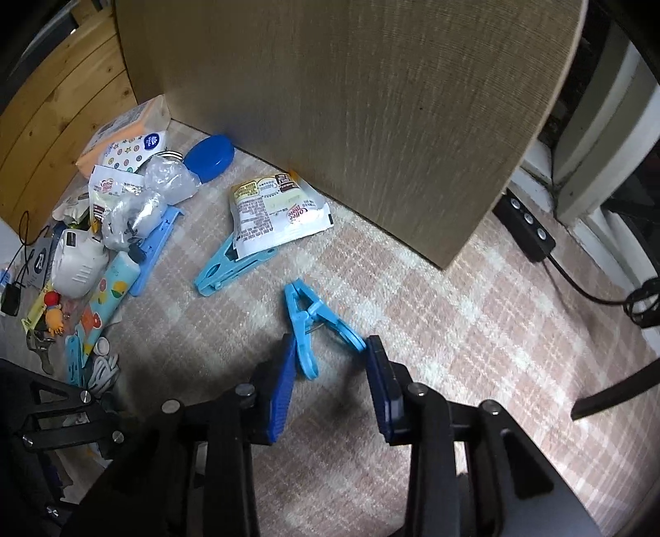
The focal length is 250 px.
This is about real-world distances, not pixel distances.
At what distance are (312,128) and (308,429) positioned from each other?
15.9 cm

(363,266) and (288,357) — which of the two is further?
(363,266)

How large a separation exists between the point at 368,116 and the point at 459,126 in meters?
0.041

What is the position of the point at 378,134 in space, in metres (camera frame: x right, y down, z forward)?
(0.021, -0.064, 0.102)

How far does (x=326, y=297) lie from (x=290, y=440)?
3.12 inches

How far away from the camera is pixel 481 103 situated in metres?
0.062

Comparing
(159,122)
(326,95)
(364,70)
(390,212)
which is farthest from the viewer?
(159,122)

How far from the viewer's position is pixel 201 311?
0.138 meters

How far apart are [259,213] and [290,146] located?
4.8cm

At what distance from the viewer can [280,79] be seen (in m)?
0.105

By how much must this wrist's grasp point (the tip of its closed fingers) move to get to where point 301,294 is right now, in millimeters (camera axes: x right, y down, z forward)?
(-17, -26, 4)

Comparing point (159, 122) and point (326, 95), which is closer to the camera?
point (326, 95)

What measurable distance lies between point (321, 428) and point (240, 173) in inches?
6.98

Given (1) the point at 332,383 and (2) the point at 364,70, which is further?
(1) the point at 332,383

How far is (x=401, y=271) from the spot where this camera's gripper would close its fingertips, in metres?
0.054

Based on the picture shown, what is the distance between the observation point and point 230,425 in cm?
6.1

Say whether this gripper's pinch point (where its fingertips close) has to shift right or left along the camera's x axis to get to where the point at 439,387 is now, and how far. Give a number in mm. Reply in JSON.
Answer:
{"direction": "right", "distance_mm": 54}

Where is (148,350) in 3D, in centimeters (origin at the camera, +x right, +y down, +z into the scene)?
(-12.2, 5.0, 13.2)

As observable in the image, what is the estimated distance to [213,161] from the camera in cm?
16.6

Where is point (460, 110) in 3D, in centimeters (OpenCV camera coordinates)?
(4.7, -6.0, 6.9)

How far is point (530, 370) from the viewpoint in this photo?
0.107 m

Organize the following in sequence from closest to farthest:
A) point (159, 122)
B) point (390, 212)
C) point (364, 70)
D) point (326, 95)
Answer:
1. point (364, 70)
2. point (326, 95)
3. point (390, 212)
4. point (159, 122)

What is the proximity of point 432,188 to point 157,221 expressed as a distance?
0.172 m

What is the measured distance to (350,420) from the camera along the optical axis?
0.112m

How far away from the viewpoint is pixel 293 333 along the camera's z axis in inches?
5.08

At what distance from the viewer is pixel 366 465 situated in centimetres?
10.2

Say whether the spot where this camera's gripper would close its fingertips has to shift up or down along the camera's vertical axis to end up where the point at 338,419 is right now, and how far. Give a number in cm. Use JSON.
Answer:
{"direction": "down", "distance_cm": 3.5}
